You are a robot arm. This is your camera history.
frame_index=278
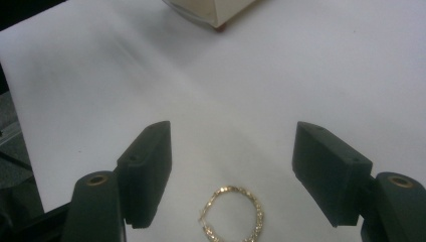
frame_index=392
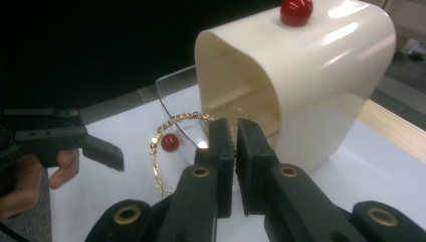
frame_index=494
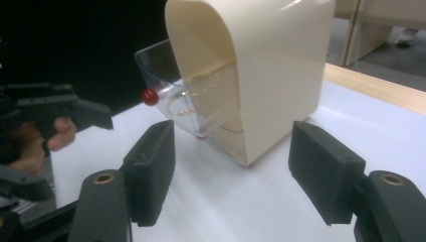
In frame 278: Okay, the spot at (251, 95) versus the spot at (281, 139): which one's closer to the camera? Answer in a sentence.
The spot at (251, 95) and the spot at (281, 139) differ in depth, and the closer of them is the spot at (281, 139).
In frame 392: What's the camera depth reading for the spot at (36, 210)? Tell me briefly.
The scene depth at the spot at (36, 210) is 104.3 cm.
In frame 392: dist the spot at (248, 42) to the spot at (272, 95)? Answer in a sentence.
A straight line from the spot at (248, 42) to the spot at (272, 95) would be 20.8 cm long.
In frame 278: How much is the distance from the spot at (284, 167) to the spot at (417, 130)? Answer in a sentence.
The spot at (284, 167) and the spot at (417, 130) sit about 11.0 cm from each other.
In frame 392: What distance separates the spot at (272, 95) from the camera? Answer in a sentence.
Looking through the camera, the spot at (272, 95) is about 36.0 cm away.
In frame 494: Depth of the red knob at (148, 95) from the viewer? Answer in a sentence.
The red knob at (148, 95) appears at a camera distance of 22.2 cm.
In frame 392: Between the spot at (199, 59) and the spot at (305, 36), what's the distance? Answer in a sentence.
The vector from the spot at (199, 59) to the spot at (305, 36) has a length of 10.7 cm.
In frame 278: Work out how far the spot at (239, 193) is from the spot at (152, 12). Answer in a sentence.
The actual distance between the spot at (239, 193) and the spot at (152, 12) is close to 28.5 cm.
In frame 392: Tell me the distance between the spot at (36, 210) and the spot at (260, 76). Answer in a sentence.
The Euclidean distance from the spot at (36, 210) to the spot at (260, 76) measures 127.2 cm.
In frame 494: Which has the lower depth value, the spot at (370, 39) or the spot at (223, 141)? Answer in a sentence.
Looking at the spot at (370, 39) and the spot at (223, 141), the camera sits closer to the spot at (223, 141).
